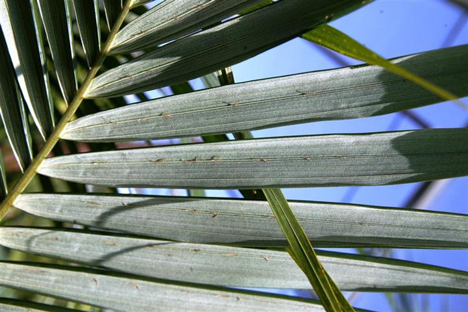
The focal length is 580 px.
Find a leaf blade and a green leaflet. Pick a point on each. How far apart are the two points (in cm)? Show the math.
Leaf blade: at (368, 56), depth ~ 34.8 cm
Green leaflet: at (252, 220), depth ~ 49.6 cm
Offset across the image ~ 13.2 cm
Depth offset = 49.6 - 34.8 = 14.8 cm
Straight-line distance = sqrt(offset across the image**2 + depth offset**2) = sqrt(13.2**2 + 14.8**2) = 19.8 cm
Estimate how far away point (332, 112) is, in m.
0.43
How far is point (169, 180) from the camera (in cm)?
48.8
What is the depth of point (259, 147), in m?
0.46
